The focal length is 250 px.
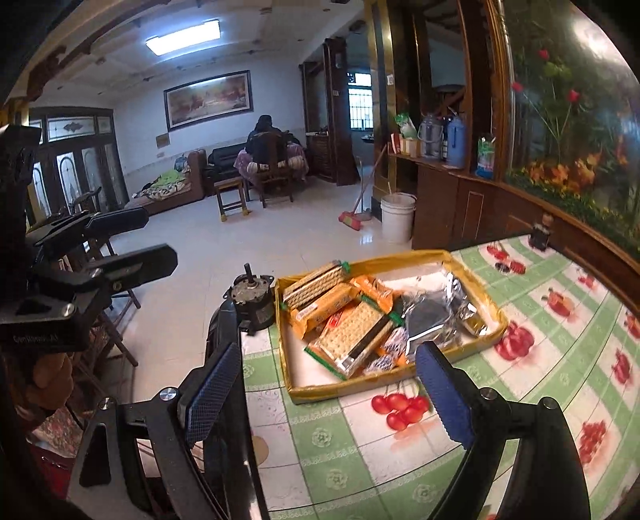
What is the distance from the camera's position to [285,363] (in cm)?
24.8

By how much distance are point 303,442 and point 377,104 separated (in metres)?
2.525

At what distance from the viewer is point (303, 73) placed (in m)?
3.748

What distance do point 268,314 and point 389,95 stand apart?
7.207 ft

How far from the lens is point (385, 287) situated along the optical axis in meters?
0.370

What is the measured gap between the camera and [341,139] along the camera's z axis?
3411 millimetres

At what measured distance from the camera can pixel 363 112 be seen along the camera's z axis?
4.671 m

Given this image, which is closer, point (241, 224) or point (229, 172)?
point (241, 224)

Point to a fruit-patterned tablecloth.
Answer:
(560,340)

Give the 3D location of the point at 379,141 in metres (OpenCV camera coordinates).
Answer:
(0.508, -1.293, 2.085)

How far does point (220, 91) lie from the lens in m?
3.531

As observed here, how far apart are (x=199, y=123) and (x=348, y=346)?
17.417ft

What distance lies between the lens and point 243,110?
3919mm

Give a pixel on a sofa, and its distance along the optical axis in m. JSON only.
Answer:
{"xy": [195, 178], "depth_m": 3.635}

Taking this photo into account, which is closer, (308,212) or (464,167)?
(464,167)

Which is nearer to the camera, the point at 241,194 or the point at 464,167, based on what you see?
the point at 464,167

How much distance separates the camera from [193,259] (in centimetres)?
208.9

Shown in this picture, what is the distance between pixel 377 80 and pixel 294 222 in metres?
1.735

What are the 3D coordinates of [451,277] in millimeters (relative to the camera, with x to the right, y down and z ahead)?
(170, 3, 308)
